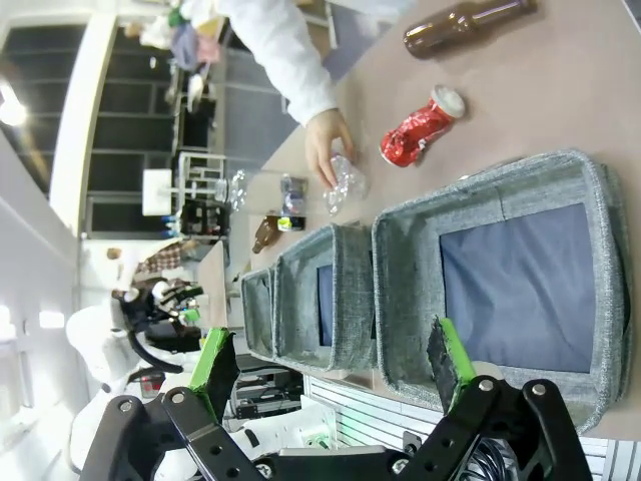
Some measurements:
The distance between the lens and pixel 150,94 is 209.8 in.
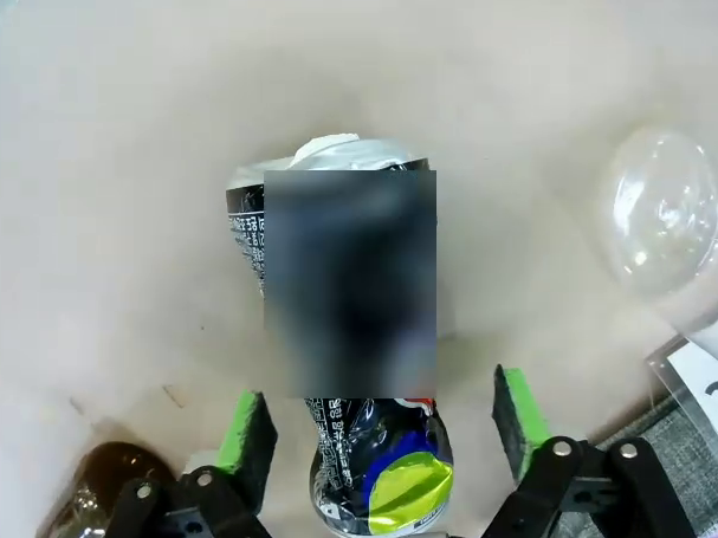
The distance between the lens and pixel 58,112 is 5.0 in.
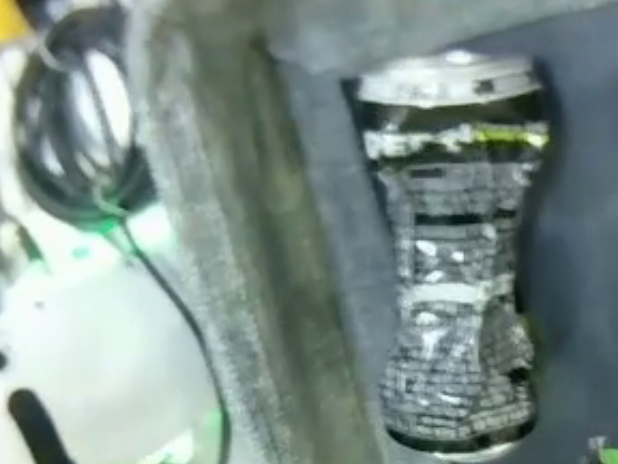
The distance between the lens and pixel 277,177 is 11.0 in.
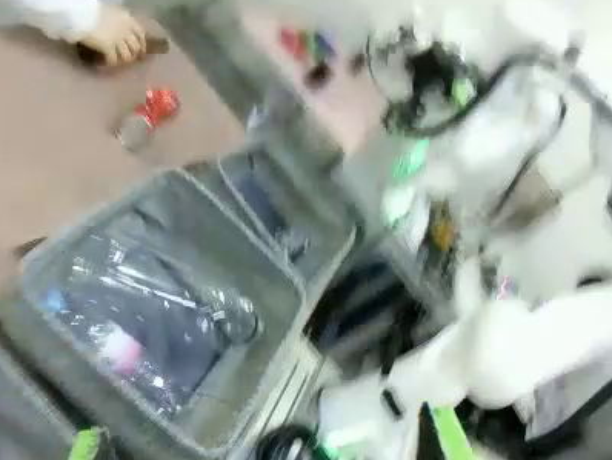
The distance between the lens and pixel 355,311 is 94.3 in.
